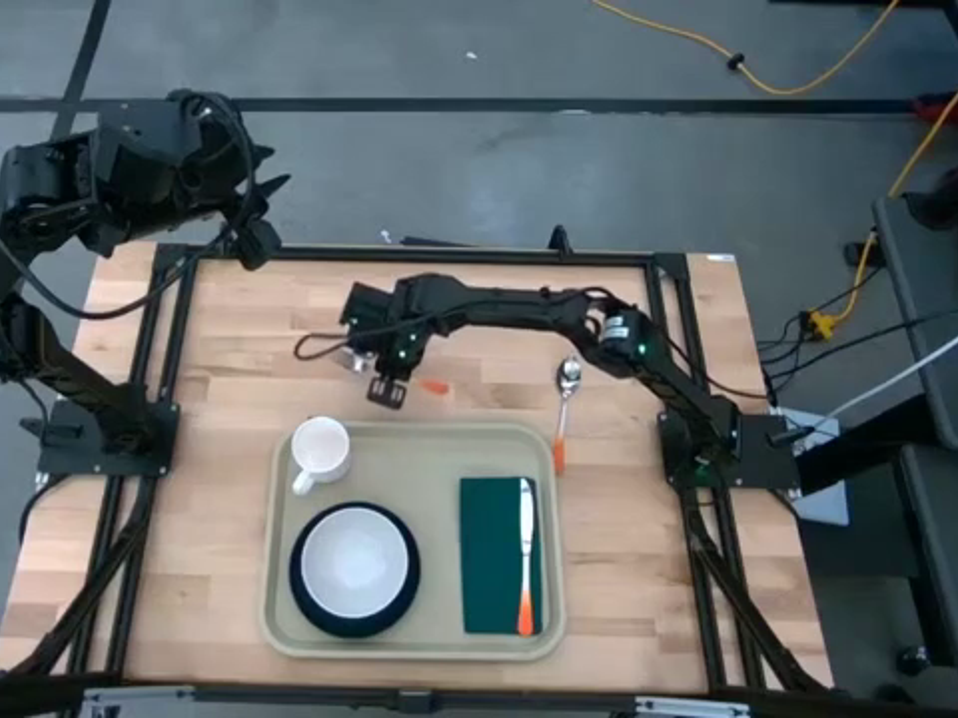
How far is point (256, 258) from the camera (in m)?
0.621
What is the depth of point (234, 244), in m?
0.633
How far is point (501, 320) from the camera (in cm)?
79.4
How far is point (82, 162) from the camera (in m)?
0.512
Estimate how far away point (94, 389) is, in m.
0.828
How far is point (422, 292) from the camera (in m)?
0.824
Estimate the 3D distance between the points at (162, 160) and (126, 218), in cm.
8.0
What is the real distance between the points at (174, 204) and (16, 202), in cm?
12.4
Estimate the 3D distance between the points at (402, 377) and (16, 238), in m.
0.579
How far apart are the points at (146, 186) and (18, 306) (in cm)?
30.1
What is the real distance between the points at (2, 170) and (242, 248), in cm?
20.5
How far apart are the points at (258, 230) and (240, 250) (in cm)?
3.4
